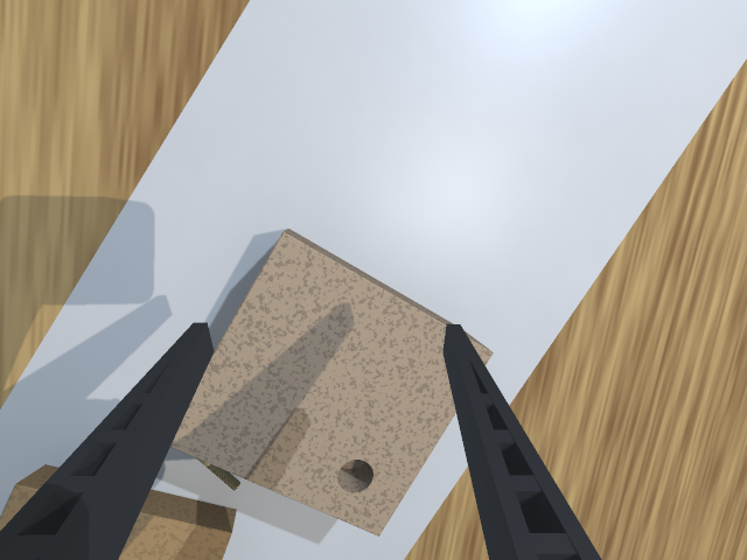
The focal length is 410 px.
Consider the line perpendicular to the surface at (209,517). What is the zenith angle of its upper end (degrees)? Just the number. 76
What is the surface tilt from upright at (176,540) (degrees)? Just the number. 76
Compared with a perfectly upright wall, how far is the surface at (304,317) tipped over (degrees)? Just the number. 90
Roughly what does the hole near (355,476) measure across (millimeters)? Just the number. 16
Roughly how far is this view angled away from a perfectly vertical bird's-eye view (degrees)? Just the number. 12
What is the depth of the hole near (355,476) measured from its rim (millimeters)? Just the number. 17
